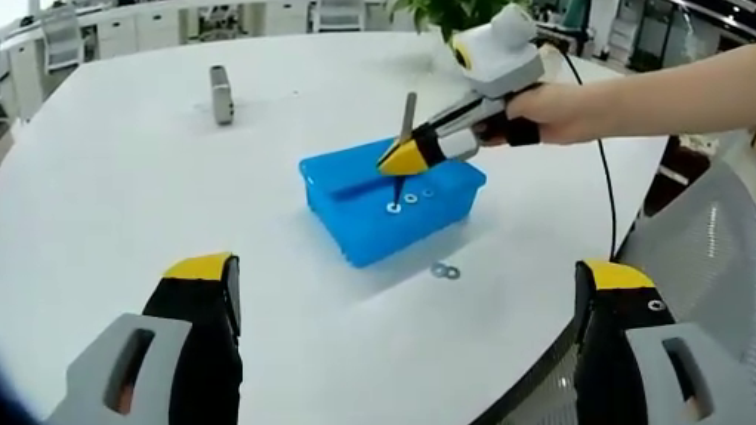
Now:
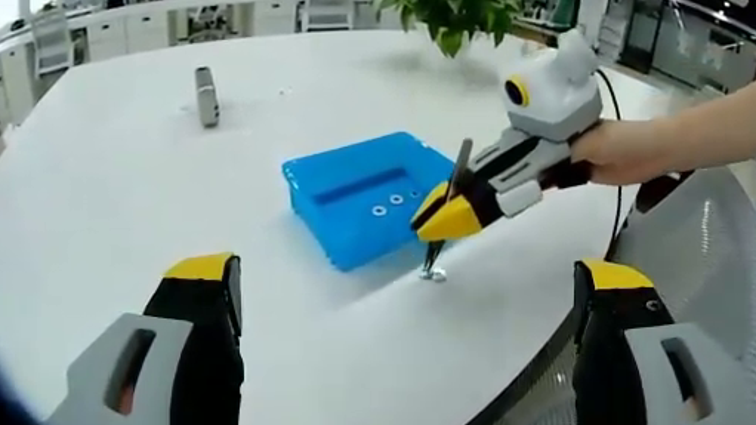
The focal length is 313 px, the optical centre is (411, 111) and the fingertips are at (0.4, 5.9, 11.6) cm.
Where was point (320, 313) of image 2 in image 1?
[333, 309]
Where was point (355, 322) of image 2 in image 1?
[368, 319]
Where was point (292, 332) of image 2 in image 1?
[306, 327]
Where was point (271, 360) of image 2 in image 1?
[282, 357]
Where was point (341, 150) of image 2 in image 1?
[356, 149]
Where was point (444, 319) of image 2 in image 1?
[453, 316]
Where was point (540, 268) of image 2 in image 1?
[547, 267]
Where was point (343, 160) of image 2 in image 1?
[359, 159]
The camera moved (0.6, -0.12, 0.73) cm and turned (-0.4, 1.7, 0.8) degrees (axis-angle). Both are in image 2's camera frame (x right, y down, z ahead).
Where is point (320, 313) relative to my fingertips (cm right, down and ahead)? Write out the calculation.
In image 1: (333, 309)
Lens distortion: too large to triangulate
Depth by eye ≈ 20.3 cm
Right of the camera ≈ -7.3 cm
Down from the camera ≈ 16.0 cm
From the fingertips = (right, down, depth) - fingertips = (-7.3, 16.0, 20.3) - (0.4, 5.9, 11.6) = (-7.7, 10.1, 8.7) cm
Between the fingers? no
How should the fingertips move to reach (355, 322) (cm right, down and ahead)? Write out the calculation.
In image 1: (368, 319)
Lens distortion: too large to triangulate
Depth by eye ≈ 20.1 cm
Right of the camera ≈ -4.4 cm
Down from the camera ≈ 16.4 cm
From the fingertips = (right, down, depth) - fingertips = (-4.4, 16.4, 20.1) - (0.4, 5.9, 11.6) = (-4.8, 10.5, 8.5) cm
Between the fingers? no
